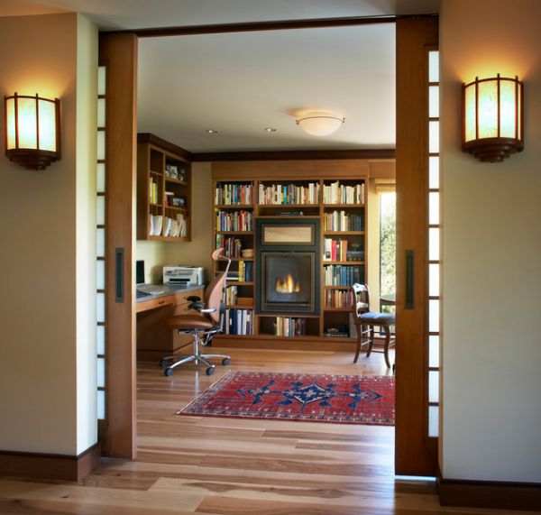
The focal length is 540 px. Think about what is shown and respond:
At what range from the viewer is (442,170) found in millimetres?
2562

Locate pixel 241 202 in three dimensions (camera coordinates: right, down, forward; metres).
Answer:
(-0.38, -0.71, 6.98)

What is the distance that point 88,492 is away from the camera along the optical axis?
2.64 meters

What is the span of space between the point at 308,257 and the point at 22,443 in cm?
449

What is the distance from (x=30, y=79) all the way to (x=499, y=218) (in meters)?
2.47

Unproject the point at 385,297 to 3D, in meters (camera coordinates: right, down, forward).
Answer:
(1.25, 0.43, 5.85)

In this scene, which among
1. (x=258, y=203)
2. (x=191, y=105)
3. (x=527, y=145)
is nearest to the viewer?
(x=527, y=145)

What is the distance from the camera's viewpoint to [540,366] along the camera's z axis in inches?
96.6

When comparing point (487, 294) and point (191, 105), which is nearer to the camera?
point (487, 294)

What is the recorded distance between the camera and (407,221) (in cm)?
280

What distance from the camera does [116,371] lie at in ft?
9.94

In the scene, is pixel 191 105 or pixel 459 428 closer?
pixel 459 428

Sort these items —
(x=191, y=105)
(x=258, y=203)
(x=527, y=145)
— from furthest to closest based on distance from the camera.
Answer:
(x=258, y=203), (x=191, y=105), (x=527, y=145)

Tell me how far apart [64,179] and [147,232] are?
3.21 m

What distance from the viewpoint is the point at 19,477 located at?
110 inches

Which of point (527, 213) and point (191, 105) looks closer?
point (527, 213)

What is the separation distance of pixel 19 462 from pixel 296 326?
4.40 m

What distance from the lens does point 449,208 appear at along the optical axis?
8.27ft

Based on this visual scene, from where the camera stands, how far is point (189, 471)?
2.93 metres

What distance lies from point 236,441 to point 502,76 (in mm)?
2553

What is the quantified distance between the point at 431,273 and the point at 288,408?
6.16 feet

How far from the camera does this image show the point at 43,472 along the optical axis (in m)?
2.79

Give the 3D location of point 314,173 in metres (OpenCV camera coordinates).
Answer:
(0.55, -1.06, 6.80)
